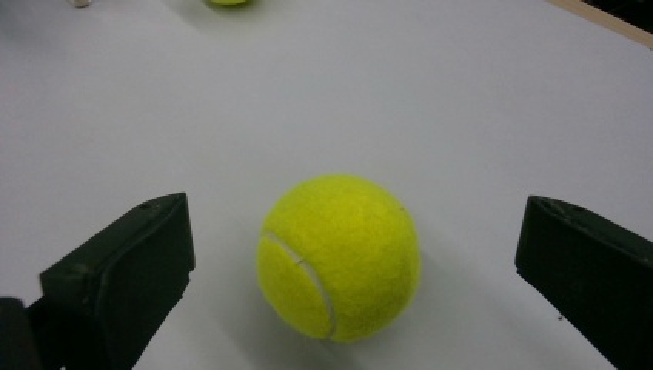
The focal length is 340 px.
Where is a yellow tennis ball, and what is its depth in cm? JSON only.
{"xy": [339, 253], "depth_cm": 10.7}
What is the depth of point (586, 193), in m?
0.207
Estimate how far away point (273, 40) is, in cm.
26.4
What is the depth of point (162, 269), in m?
0.073
